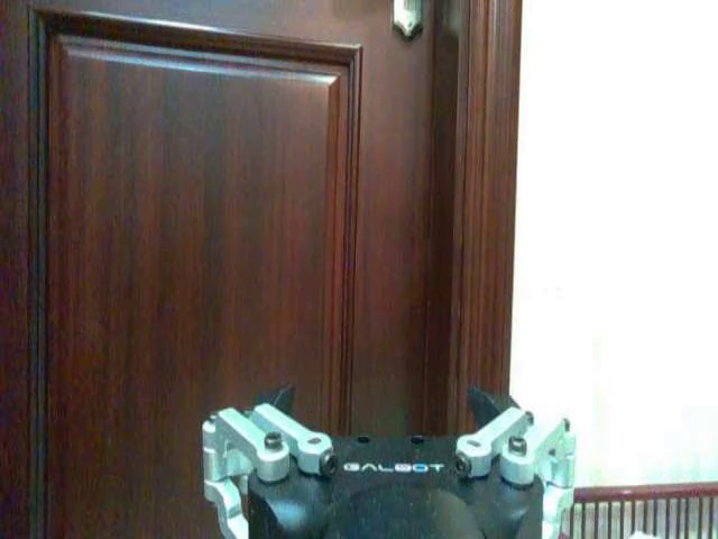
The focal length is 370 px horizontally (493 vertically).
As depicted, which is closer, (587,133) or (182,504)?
(587,133)

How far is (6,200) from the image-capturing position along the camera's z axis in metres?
0.46

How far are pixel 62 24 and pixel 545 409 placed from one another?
2.415ft

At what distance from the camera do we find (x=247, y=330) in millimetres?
518

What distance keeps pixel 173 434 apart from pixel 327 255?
288mm

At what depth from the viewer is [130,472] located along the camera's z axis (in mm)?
505

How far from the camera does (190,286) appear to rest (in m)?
0.51

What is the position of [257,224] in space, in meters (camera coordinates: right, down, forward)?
(-0.151, -0.054, 0.515)

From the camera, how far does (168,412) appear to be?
50.9 centimetres

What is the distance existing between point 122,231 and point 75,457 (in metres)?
0.24

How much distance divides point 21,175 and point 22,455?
0.910 ft

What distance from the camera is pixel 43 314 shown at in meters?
0.48

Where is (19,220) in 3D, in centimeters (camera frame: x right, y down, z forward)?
(-44.6, -5.2, 46.7)

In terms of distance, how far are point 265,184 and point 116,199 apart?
199 millimetres

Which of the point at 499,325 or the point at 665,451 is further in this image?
the point at 665,451

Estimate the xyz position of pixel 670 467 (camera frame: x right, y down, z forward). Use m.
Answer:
(0.422, 0.199, 0.495)

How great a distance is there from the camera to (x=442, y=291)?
1.600 ft

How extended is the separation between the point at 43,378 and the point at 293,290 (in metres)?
0.34

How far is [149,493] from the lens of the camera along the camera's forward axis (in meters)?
0.51

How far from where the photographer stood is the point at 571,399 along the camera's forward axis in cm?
47.6
